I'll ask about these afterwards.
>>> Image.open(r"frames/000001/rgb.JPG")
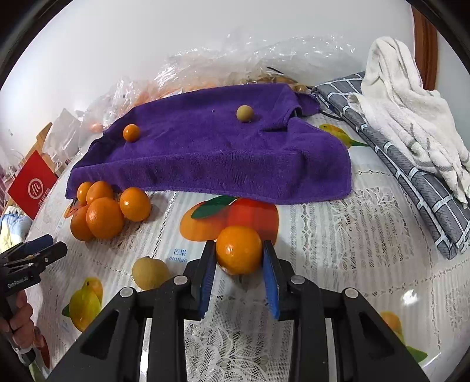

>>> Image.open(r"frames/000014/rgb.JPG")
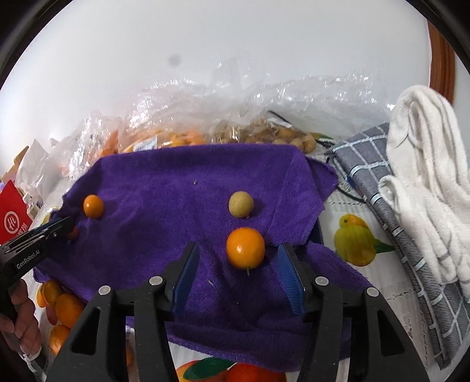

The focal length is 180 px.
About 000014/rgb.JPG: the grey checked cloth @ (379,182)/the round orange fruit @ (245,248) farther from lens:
the grey checked cloth
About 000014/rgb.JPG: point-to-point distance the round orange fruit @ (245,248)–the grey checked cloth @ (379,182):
0.155 m
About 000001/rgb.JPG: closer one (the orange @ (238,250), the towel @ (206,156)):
the orange
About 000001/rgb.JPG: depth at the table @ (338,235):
0.122 m
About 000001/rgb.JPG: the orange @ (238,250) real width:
0.028 m
